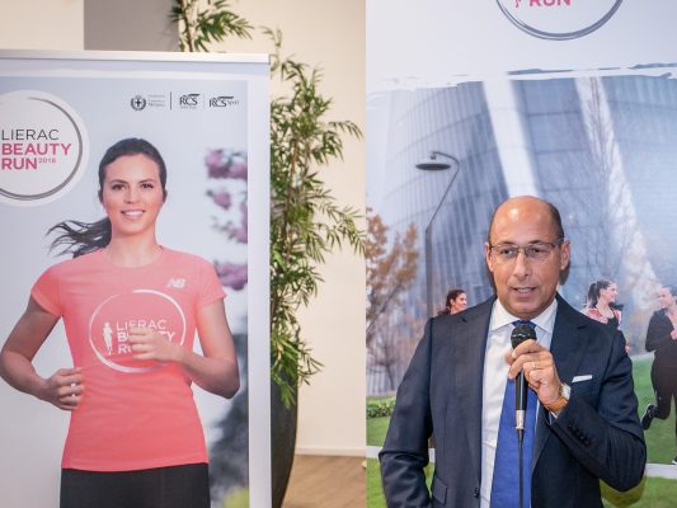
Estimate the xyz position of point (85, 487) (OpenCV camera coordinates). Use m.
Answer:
(-0.85, 0.78, 3.18)

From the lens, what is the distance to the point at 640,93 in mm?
2793

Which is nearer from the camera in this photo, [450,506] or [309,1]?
[450,506]

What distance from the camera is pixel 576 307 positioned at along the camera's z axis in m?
2.81

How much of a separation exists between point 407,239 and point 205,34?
2.82m

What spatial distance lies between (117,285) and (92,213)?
0.26 m

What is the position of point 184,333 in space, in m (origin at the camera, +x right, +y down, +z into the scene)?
(-0.52, 0.27, 3.23)

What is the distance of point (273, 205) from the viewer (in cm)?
534

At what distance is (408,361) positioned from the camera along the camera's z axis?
290cm

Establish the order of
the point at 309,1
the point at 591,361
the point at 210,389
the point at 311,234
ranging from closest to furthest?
the point at 591,361, the point at 210,389, the point at 311,234, the point at 309,1

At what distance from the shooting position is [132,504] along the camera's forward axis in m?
3.17

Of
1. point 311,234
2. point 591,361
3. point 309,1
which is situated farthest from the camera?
point 309,1

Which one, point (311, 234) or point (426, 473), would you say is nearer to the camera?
point (426, 473)

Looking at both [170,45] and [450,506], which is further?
[170,45]

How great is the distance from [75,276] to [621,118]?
1855mm

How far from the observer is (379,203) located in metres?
2.91

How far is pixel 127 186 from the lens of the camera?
128 inches

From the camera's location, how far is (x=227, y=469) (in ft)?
10.7

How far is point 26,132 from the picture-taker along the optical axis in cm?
325

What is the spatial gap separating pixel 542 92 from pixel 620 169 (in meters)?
0.33

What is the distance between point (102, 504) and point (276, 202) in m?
2.51

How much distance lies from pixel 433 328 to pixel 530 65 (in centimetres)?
85

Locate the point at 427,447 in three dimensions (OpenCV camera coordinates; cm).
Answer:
(27, 59, 286)
